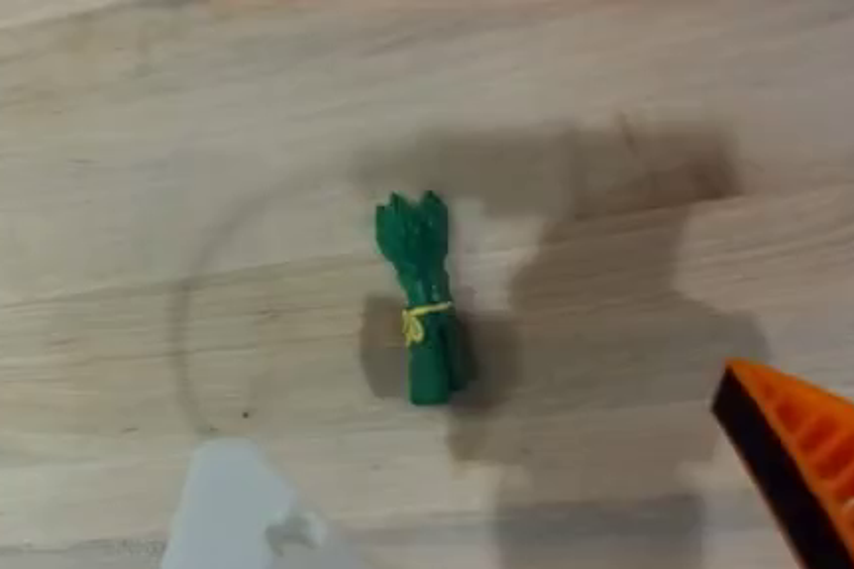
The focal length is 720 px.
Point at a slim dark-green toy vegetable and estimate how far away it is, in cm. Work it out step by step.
Pixel: (425, 298)
Endpoints: (408, 199), (435, 405)
Span in pixels = √((435 - 408)² + (405 - 199)²) = 208 px
Physical span ≈ 9.8 cm
Depth = focal length · physical span / span in pixels = 720 · 9.8 / 208 = 33.9 cm
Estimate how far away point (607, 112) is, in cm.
33.2
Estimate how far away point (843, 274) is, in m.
0.33
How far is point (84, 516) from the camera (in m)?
0.41
